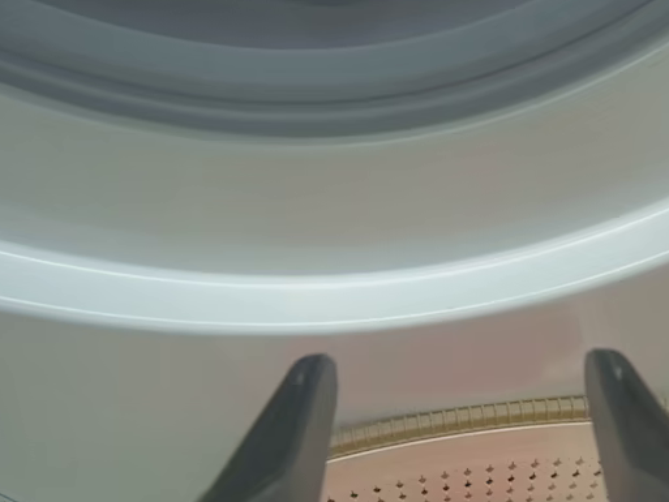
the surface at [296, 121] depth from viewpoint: 19.4 cm
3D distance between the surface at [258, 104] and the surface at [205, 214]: 4.2 cm
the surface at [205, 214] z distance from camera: 21.3 cm
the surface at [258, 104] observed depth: 19.2 cm
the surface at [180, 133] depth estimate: 19.3 cm
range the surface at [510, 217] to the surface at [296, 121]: 7.5 cm
